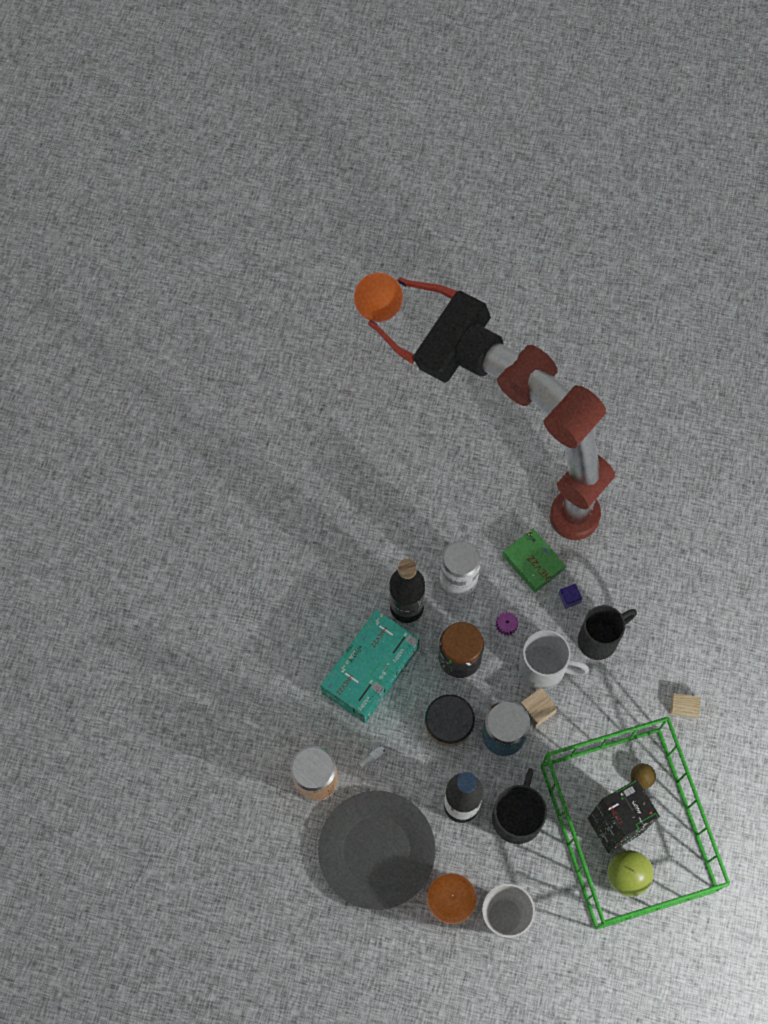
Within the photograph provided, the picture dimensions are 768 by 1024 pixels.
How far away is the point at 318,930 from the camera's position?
2543 millimetres

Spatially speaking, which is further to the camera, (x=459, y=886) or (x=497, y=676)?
(x=497, y=676)

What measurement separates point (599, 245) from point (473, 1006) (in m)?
1.415

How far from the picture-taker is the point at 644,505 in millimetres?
2786

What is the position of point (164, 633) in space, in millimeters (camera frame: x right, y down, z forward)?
(-385, 213, 2716)

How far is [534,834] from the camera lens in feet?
8.262

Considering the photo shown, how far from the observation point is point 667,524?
9.099ft

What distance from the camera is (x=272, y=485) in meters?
2.807

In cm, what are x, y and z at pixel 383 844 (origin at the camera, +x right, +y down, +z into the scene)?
(-0.1, 55.5, 258.5)

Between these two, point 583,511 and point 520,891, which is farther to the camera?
point 583,511

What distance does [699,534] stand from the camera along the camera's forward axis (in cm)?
276.6

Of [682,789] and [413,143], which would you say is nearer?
[682,789]

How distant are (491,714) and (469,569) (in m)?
0.249

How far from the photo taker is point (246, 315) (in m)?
2.923

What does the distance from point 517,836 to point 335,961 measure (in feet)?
1.185

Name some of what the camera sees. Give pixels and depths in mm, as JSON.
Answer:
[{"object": "plate", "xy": [376, 850], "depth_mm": 2582}, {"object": "can", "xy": [460, 568], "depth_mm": 2622}]

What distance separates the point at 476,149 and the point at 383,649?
3.426ft

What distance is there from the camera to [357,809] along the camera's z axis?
2598 mm
